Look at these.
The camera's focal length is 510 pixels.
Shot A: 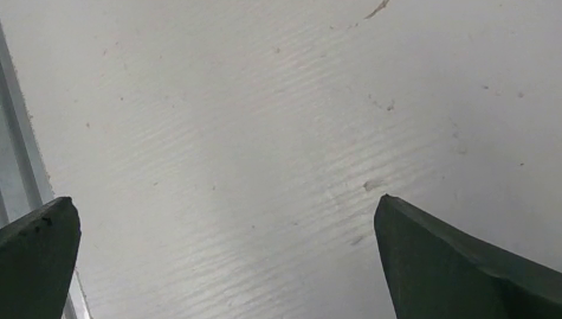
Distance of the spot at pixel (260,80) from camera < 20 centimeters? No.
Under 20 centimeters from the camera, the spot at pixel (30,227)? Yes.
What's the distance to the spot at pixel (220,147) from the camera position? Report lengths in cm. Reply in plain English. Depth: 30.6 centimeters.
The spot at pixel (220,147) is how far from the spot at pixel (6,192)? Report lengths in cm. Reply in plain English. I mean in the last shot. roughly 16.1 centimeters
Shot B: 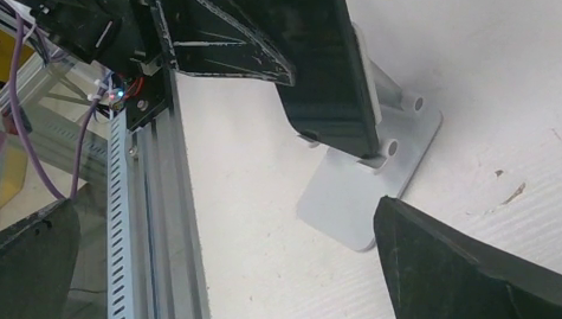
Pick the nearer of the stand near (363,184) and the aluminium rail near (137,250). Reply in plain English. It's the stand.
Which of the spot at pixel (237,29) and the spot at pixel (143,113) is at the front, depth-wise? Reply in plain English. That would be the spot at pixel (237,29).
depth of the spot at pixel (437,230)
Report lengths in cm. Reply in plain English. Depth: 11.5 centimeters.
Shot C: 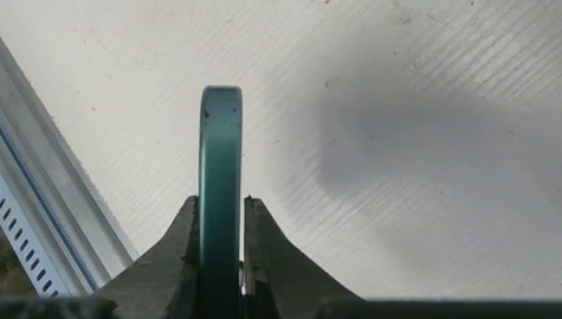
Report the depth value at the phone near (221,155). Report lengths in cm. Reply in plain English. About 9.3 centimeters.
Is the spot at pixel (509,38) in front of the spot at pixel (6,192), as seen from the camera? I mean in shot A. Yes.
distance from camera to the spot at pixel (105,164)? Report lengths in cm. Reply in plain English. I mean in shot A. 32.2 centimeters or so.
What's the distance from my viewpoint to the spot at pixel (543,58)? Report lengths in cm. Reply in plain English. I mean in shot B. Looks like 33.3 centimeters.
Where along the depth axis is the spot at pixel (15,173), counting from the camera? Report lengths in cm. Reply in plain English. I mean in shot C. Roughly 41.8 centimeters.
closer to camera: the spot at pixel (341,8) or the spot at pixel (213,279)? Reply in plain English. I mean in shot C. Pretty sure it's the spot at pixel (213,279).
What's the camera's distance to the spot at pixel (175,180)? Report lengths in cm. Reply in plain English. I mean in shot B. Close to 51.0 centimeters.
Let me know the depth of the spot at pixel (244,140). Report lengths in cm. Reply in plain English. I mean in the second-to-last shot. Approximately 47.1 centimeters.
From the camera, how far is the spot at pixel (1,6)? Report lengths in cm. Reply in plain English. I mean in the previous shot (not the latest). I'd say 80.1 centimeters.
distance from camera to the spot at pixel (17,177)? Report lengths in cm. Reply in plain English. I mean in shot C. Looks like 41.8 centimeters.
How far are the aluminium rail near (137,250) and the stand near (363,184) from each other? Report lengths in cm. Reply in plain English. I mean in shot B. I get 25.1 centimeters.
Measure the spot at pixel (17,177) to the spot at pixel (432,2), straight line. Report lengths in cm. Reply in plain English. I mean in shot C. About 35.5 centimeters, straight-line.
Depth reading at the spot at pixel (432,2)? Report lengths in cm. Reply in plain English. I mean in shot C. The camera is 24.5 centimeters from the spot at pixel (432,2).
